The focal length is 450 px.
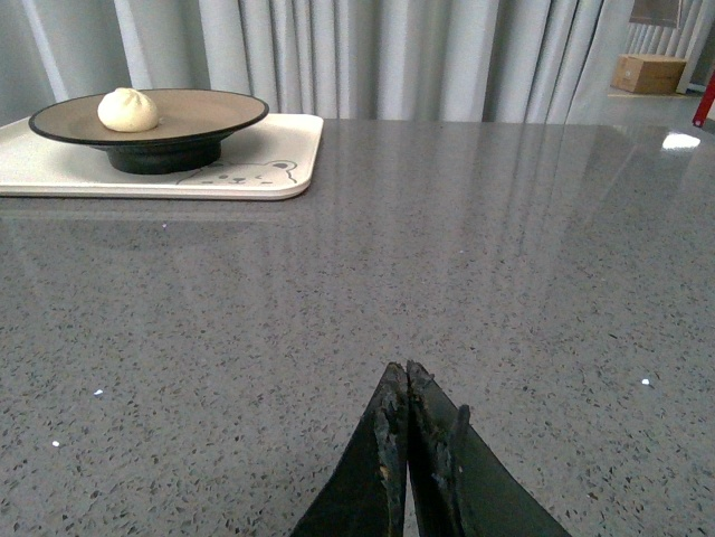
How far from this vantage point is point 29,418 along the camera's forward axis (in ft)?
0.629

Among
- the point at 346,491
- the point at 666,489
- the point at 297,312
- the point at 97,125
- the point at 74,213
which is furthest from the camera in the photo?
the point at 97,125

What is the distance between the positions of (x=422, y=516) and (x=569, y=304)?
8.93 inches

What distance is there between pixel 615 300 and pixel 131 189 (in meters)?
0.387

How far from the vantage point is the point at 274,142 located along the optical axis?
53.6cm

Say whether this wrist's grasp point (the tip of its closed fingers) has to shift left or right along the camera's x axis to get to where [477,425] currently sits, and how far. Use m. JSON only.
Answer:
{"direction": "right", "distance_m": 0.044}

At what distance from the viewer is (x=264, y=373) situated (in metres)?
0.218

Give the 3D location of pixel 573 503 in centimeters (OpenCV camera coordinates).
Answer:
(8.0, 8.5, 16.4)

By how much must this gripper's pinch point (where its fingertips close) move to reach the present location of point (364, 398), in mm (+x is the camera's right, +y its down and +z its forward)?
(-5, 35, 105)

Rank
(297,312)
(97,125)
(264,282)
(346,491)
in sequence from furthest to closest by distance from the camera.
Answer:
(97,125)
(264,282)
(297,312)
(346,491)

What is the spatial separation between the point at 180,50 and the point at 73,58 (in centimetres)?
14.4

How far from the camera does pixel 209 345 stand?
234mm

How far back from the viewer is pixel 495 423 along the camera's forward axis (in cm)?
19.4

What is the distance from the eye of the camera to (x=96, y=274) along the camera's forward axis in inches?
11.50

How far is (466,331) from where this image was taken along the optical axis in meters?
0.248

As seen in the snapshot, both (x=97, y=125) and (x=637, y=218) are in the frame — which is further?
(x=97, y=125)

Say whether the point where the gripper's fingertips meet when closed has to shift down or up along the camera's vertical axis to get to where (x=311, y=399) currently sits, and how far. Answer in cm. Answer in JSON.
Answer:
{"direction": "down", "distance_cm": 3.5}

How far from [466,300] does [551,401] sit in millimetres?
84

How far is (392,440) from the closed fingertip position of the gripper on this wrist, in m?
0.028

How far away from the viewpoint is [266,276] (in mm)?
292

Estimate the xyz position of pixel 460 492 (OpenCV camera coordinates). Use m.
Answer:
(0.015, 0.031, 0.063)

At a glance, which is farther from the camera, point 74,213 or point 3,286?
point 74,213

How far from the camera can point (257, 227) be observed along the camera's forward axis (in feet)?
1.159

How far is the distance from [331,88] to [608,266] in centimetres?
46.9

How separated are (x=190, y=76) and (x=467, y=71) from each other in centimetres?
40.2

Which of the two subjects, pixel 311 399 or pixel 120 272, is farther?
pixel 120 272

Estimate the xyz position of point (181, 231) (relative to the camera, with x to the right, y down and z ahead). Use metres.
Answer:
(-0.138, -0.034, 0.347)
